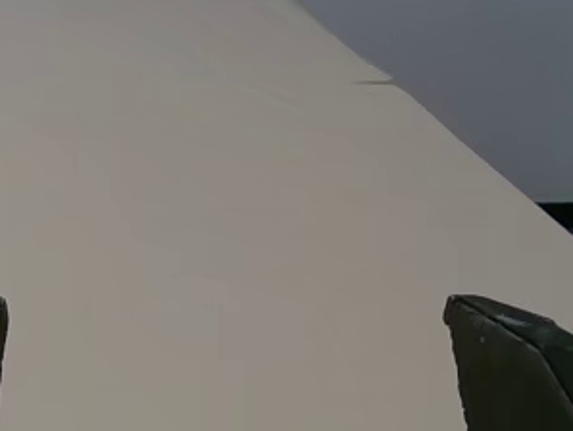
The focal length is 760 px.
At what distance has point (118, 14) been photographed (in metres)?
0.54

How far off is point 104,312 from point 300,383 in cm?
6.9

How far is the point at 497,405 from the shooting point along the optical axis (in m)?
0.11

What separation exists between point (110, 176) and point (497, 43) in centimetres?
104.0

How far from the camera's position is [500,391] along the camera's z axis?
0.354 ft

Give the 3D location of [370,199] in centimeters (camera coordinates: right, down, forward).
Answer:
(3.8, -0.7, 37.0)

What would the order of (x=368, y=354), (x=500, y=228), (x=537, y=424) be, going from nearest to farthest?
(x=537, y=424) < (x=368, y=354) < (x=500, y=228)

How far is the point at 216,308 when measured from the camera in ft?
0.87

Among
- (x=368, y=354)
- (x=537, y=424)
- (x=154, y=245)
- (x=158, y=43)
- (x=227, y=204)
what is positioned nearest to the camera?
(x=537, y=424)

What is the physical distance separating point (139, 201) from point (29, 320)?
9.6cm

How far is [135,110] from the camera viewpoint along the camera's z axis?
0.41 meters

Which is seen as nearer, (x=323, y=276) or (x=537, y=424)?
(x=537, y=424)

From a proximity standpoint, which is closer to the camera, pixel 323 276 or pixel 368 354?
pixel 368 354

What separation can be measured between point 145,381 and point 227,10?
0.42 m

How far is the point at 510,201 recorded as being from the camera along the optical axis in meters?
0.40

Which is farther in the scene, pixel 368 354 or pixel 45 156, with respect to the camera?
pixel 45 156

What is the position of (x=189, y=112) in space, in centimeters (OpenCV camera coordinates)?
(-5.3, -5.6, 41.6)

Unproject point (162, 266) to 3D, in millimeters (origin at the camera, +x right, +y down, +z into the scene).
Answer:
(-46, 19, 281)

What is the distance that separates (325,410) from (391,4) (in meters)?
0.96

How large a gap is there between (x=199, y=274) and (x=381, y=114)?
0.733 ft

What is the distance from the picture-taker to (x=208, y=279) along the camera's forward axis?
0.28 meters

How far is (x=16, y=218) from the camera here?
0.29 m

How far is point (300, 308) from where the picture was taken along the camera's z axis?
0.28m
